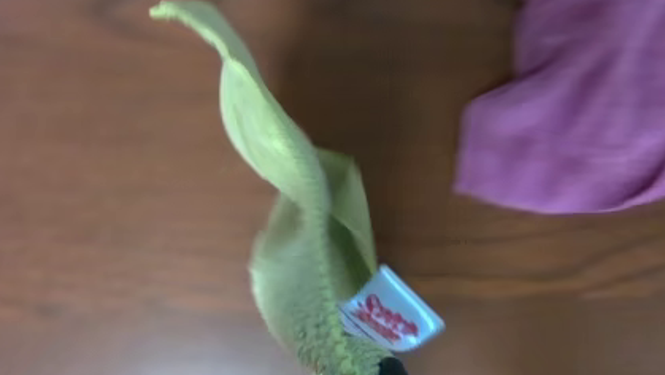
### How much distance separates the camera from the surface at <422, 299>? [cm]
40.4 cm

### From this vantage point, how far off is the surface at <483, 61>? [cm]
42.5 cm

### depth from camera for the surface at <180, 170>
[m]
0.421 m

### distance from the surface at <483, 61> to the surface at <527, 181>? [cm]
10.8 cm

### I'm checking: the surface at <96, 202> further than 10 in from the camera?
yes

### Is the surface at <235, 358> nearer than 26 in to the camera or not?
yes

